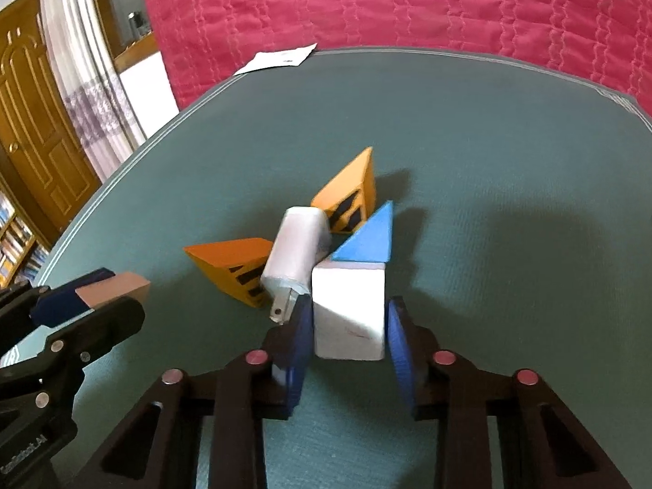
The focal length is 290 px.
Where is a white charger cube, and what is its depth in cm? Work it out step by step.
Location: (348, 292)
Edge pixels: (314, 309), (384, 309)
Size in pixels = 384 - 314 = 70 px
True size ≈ 2.9 cm
Depth = focal length · true size / size in pixels = 290 · 2.9 / 70 = 12.0 cm
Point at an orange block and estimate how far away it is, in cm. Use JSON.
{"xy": [346, 198], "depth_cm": 14.2}
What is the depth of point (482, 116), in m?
0.23
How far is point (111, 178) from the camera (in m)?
0.28
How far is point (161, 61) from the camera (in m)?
1.01
